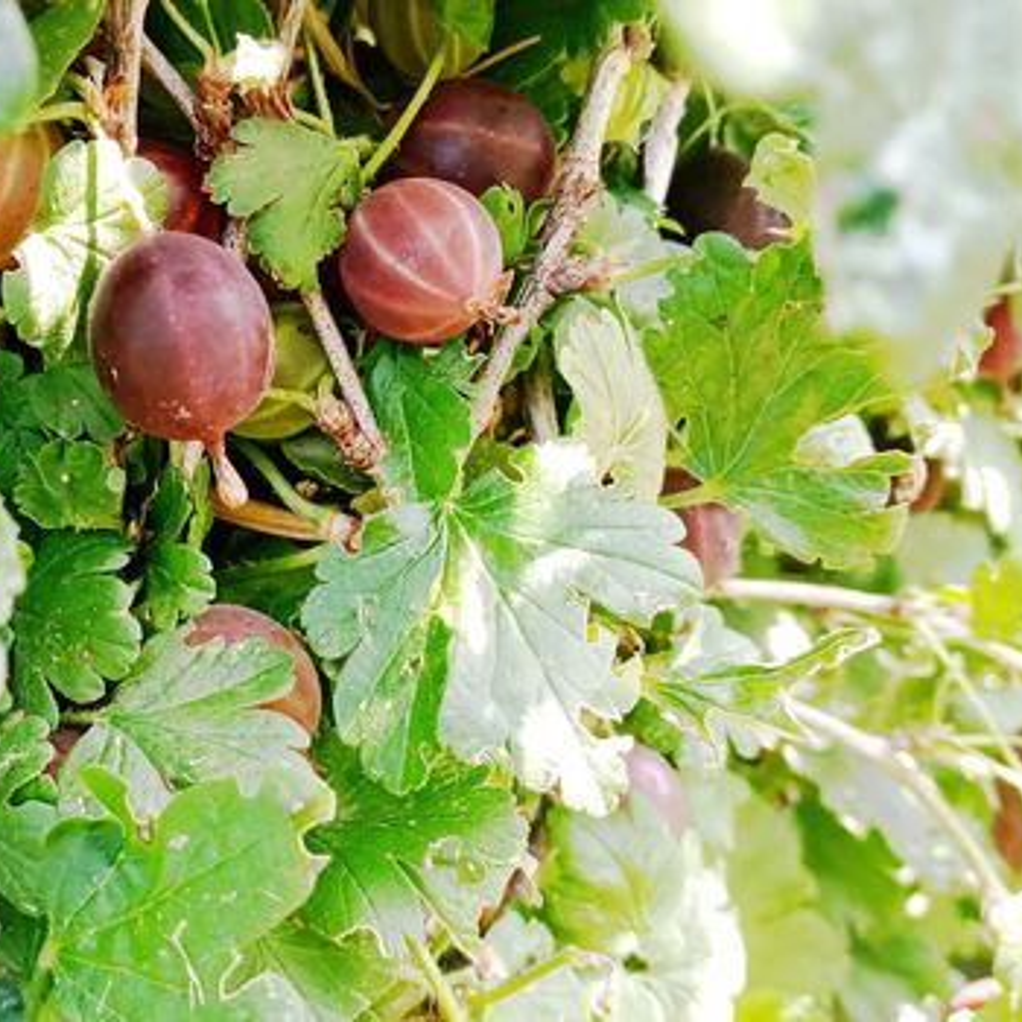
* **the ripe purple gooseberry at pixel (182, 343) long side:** 2.7cm
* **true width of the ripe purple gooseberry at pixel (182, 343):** 1.7cm
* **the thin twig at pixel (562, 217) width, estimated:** 0.3cm
